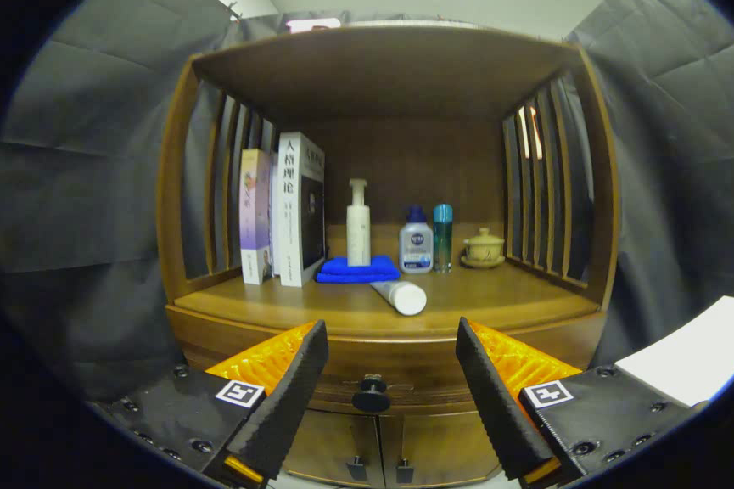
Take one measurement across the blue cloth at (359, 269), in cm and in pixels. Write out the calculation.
Actual size ≈ 12.8 cm
Edges: (318, 271), (396, 268)
Size in the image = sqrt((396 - 318)^2 + (271 - 268)^2) = 78 px
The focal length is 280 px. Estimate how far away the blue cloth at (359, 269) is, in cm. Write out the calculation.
Distance = focal length * actual size / size in the image = 280 * 12.8 / 78 = 45.9 cm
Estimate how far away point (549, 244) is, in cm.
39.9
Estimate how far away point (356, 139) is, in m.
0.604
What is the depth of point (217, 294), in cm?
31.2
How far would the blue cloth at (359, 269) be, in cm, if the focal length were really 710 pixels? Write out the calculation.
Distance = focal length * actual size / size in the image = 710 * 12.8 / 78 = 116.5 cm
